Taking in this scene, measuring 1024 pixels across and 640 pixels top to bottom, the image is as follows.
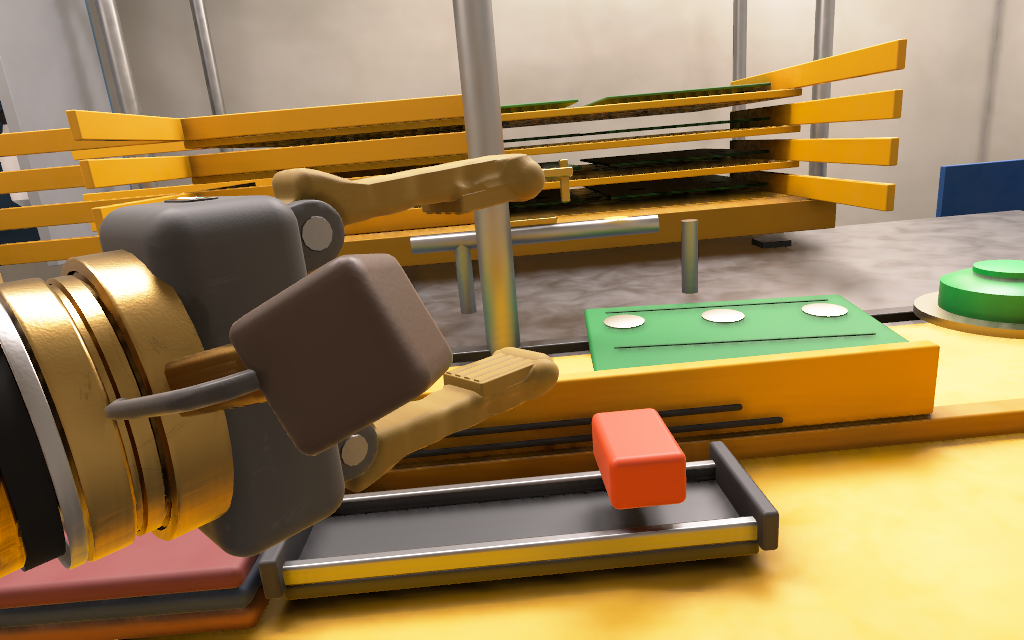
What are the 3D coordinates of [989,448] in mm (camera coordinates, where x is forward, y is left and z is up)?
(375, -284, -76)

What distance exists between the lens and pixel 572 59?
8.581 ft

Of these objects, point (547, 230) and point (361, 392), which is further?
point (547, 230)

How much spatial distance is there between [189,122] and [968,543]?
1.109 m

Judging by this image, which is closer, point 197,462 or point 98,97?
point 197,462

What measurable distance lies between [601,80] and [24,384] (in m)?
2.763

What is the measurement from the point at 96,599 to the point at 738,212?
0.974m

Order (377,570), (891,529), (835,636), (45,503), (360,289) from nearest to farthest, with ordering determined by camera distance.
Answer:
(360,289)
(45,503)
(835,636)
(377,570)
(891,529)

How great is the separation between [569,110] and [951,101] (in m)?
2.537

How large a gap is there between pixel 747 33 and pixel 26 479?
2.977m

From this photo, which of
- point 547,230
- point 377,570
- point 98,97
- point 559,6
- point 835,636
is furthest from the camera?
point 559,6

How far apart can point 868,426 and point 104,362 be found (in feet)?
1.309

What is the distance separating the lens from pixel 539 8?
8.395 feet

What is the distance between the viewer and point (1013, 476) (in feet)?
1.132

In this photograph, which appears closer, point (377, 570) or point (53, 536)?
point (53, 536)

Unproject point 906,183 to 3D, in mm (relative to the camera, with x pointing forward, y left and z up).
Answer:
(2809, -1756, 608)

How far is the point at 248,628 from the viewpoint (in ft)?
0.923

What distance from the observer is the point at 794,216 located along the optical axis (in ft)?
3.375

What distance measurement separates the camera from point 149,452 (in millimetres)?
127

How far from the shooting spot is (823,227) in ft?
3.398

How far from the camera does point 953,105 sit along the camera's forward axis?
8.944 feet

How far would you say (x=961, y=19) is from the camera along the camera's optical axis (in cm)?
263.4

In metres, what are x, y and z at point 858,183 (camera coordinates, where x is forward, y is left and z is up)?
(0.878, -0.482, 0.190)
